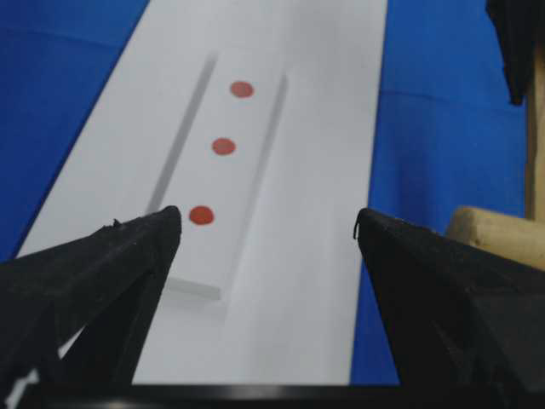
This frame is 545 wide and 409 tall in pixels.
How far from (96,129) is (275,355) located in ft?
0.724

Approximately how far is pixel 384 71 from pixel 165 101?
7.62 inches

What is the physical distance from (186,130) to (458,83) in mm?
243

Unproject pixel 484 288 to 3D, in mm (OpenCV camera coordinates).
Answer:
(39, 15, 96)

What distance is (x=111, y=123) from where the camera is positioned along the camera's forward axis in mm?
422

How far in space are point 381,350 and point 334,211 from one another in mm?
103

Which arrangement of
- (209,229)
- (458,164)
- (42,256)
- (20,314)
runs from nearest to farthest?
(20,314) → (42,256) → (209,229) → (458,164)

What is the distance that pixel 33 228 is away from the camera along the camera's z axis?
365 millimetres

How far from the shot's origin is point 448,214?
0.396 m

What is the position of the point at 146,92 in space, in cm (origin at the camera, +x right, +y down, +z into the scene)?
(-9.5, -8.9, 44.4)

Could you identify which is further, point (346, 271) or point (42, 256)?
point (346, 271)

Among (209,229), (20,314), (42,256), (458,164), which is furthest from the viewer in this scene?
(458,164)

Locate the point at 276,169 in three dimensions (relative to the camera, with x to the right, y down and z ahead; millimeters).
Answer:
(10, -24, 407)

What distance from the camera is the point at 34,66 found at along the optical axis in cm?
45.6

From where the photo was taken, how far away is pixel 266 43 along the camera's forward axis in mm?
486

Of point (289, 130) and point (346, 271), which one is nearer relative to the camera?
point (346, 271)

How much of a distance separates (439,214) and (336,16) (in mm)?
228

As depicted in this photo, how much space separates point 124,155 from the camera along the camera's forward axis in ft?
1.330

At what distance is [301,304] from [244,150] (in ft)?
0.382

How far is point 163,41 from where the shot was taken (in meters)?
0.480

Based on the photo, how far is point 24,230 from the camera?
0.365 metres

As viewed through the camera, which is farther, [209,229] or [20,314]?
[209,229]

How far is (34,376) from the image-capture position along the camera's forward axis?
0.088 meters
